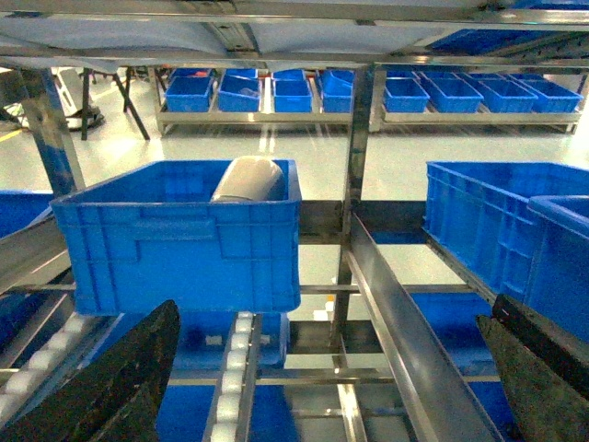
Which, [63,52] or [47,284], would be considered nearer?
[63,52]

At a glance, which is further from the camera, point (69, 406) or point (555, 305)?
point (555, 305)

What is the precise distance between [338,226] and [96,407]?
2.851 feet

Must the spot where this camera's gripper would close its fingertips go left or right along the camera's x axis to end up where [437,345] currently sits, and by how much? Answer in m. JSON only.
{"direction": "right", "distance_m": 0.135}

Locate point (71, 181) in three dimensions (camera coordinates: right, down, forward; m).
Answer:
(-0.511, -0.110, 0.819)

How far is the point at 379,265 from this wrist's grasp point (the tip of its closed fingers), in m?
0.536

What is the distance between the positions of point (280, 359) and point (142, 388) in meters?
0.810

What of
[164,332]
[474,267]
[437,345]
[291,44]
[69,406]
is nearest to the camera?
[69,406]

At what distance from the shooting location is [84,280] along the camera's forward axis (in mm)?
494

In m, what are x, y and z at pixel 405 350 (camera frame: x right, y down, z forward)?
(0.131, 0.153, 0.478)

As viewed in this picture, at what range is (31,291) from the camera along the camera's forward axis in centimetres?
67.2

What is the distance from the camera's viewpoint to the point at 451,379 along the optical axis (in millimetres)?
361

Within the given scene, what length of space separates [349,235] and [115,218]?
0.546 metres

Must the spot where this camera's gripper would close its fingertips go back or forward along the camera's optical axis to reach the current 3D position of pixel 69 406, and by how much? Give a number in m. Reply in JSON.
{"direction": "back", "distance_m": 0.035}

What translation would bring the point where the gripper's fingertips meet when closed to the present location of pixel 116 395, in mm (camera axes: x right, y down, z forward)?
(-44, 9, -29)

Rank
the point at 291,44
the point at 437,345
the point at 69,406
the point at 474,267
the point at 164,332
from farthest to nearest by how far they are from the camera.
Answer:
the point at 474,267 → the point at 291,44 → the point at 437,345 → the point at 164,332 → the point at 69,406

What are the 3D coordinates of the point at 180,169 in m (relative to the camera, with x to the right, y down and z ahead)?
(-0.284, -0.143, 0.866)

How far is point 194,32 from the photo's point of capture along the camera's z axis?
15.29 inches

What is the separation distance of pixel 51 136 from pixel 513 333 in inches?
37.35

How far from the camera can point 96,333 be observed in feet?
1.767

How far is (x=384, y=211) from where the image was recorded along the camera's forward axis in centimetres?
90.9

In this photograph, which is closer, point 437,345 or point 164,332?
point 164,332

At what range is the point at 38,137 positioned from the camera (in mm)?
796

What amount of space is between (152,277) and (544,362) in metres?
0.493

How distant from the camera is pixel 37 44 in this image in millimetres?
459

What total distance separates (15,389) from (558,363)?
50.2 centimetres

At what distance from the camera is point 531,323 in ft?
0.277
